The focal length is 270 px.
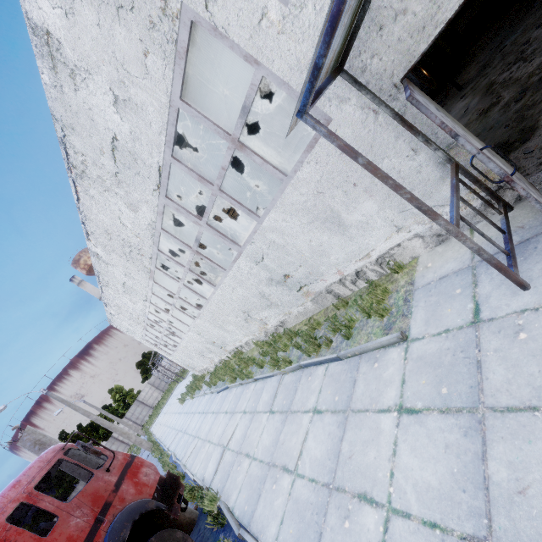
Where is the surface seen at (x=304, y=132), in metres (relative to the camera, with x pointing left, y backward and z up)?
(-1.66, -13.47, 6.88)

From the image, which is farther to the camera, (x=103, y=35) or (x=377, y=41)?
(x=103, y=35)

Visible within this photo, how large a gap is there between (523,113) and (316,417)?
6322 mm

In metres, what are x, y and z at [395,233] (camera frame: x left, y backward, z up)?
(-2.21, -4.83, 0.67)

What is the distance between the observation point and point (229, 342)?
498 inches

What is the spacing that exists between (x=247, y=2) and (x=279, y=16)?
0.44 metres

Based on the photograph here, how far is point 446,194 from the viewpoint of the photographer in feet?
13.1

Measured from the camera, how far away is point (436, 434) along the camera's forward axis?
9.30 feet

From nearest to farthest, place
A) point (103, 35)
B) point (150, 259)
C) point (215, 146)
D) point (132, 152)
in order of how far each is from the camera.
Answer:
1. point (103, 35)
2. point (132, 152)
3. point (150, 259)
4. point (215, 146)

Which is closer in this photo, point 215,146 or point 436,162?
point 436,162

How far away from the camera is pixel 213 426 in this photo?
10.1 metres

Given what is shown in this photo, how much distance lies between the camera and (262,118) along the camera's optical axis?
20.3m

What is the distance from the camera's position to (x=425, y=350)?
361 centimetres

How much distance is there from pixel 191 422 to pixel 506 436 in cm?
1477

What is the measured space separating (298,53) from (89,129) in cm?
507

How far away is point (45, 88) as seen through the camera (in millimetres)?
5625

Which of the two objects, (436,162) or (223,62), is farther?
(223,62)

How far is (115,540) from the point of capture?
4.40 metres

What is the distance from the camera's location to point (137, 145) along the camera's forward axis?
18.9ft

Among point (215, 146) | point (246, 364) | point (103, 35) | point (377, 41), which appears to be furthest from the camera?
point (215, 146)

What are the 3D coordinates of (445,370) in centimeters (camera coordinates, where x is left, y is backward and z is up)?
(-205, -317, -117)

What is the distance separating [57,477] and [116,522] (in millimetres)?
51004

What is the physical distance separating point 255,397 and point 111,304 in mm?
12107
